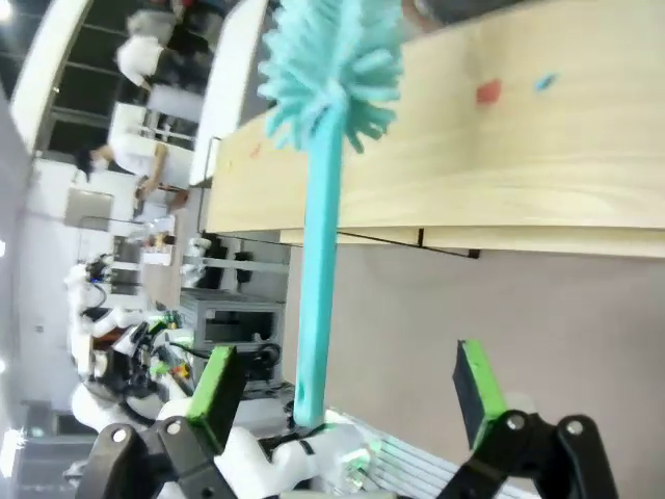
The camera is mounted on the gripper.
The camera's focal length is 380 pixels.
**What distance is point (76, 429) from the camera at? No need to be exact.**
471 cm.

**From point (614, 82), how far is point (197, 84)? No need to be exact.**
471 cm.

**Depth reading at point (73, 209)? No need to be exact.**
504 cm.

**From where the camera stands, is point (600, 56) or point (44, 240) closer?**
Point (600, 56).

